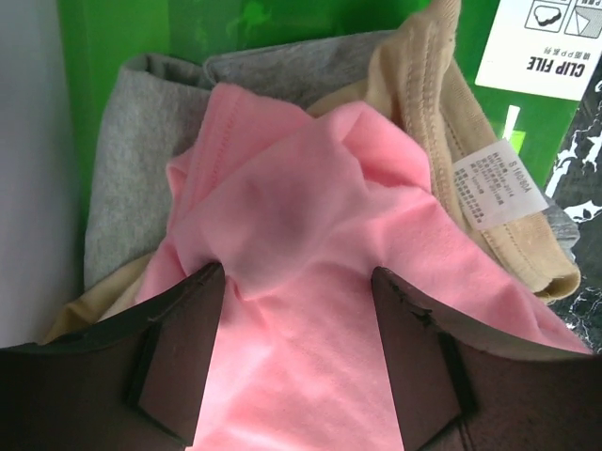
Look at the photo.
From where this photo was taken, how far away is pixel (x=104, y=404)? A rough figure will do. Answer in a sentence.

The depth is 61 millimeters.

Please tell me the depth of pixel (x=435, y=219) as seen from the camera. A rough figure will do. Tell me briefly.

138 millimeters, roughly.

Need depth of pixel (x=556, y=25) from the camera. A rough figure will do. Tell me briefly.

About 164 millimeters from the camera.

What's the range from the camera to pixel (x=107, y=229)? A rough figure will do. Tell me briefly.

Maybe 177 millimeters.

